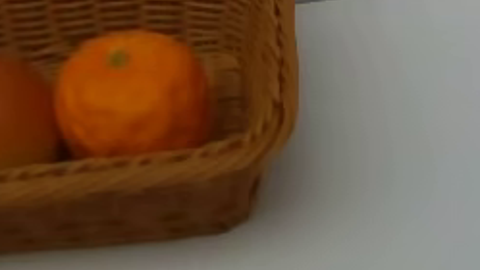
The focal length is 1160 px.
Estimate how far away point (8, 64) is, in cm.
58.9
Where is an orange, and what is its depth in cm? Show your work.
Position in the image: (132, 89)
Edge pixels: (56, 93), (209, 93)
Size in pixels = 209 − 56 = 153 px
True size ≈ 7.3 cm
Distance = focal length × true size / size in pixels = 1160 × 7.3 / 153 = 55.3 cm
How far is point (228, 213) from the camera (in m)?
0.548
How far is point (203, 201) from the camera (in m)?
0.533
